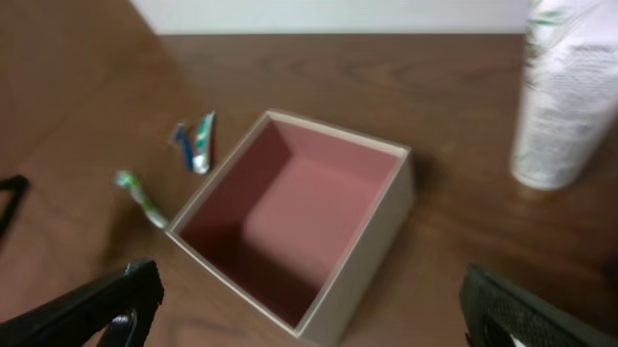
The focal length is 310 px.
Input: In three-dimensional space, how far apart are point [294, 159] and point [352, 43]? A rough figure will do.
Output: Approx. 272mm.
Input: In three-dimensional space, how far apart are point [181, 283] and point [400, 46]? A rough figure will do.
Output: Approx. 497mm.
Input: In three-dimensional space, how far apart are point [558, 199] and point [430, 217]? A rough figure will do.
Output: Approx. 124mm.
Input: For this image, is the camera closer to point [430, 217] or not, when compared with point [302, 32]? Return a boolean.
Output: True
Input: Quick one: point [558, 199] or point [181, 283], which is farther out from the camera?
Output: Point [181, 283].
Input: Camera-to-point [352, 43] range? A rough figure will do.
Output: Approx. 578mm.
